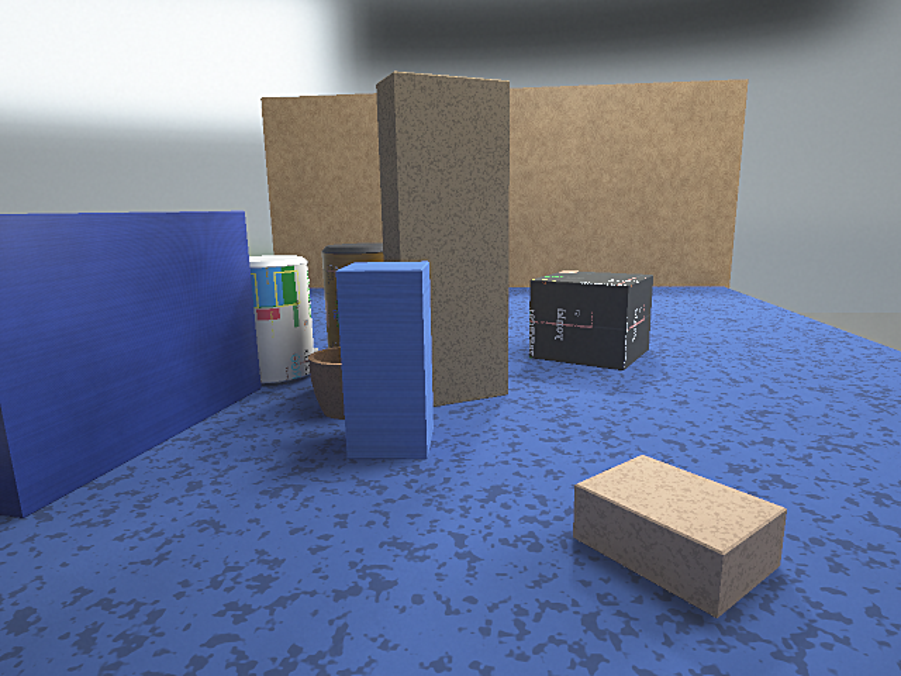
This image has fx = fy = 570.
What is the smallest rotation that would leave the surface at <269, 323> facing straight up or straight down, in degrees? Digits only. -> 90
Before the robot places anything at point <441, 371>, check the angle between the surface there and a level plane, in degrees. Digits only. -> 90
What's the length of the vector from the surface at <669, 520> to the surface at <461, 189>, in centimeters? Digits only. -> 27.6
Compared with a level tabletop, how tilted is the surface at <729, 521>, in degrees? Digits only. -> 0
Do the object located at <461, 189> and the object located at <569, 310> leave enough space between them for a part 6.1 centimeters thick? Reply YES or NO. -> YES
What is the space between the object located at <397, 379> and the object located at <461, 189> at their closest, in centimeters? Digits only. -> 3.5
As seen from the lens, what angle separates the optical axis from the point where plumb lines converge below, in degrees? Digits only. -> 77
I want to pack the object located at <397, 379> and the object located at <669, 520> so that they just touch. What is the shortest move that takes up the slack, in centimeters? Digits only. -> 11.4
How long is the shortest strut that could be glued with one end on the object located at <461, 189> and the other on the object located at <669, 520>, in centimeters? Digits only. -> 18.5
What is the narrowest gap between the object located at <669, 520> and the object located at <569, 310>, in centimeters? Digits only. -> 25.4
